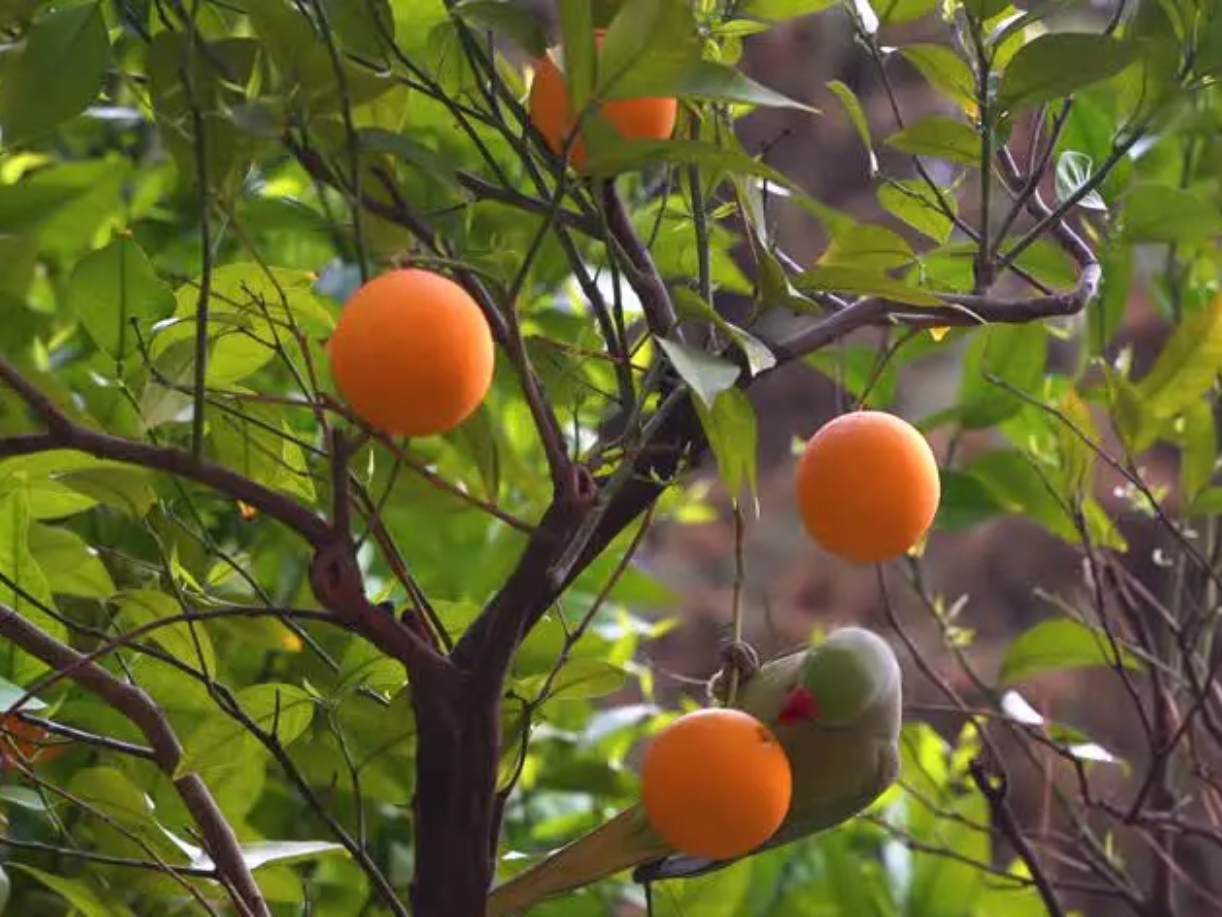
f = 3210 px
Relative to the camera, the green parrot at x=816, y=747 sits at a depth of 1.468 meters.
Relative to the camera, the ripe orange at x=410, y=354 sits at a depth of 1.323 meters.
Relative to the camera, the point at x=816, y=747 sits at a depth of 1.468 meters.
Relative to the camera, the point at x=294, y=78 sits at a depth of 1.374 meters.
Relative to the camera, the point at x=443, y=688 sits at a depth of 1.370 meters.
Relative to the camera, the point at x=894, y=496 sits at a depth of 1.465 meters.
